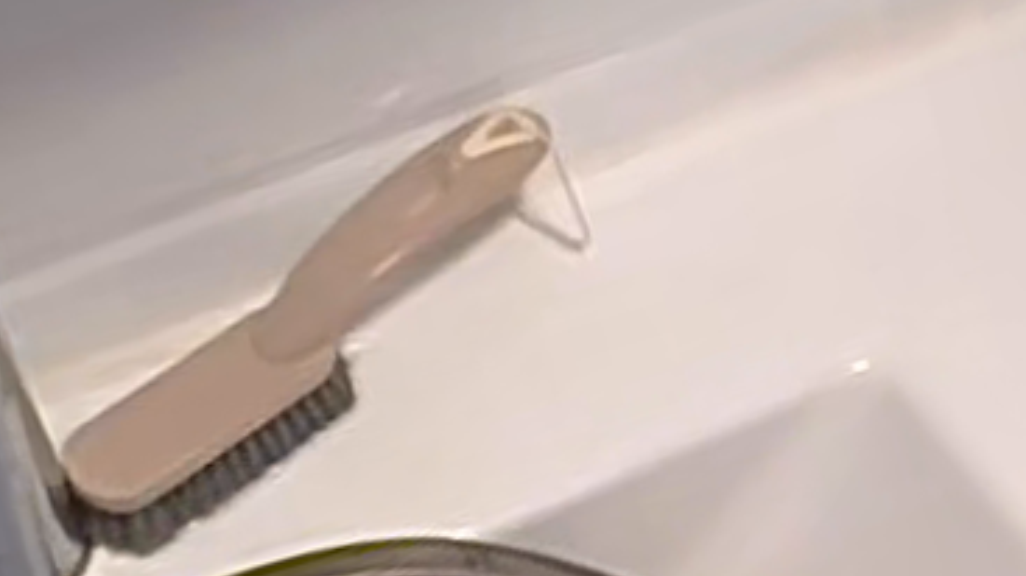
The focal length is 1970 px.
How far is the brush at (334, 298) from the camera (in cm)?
69.9
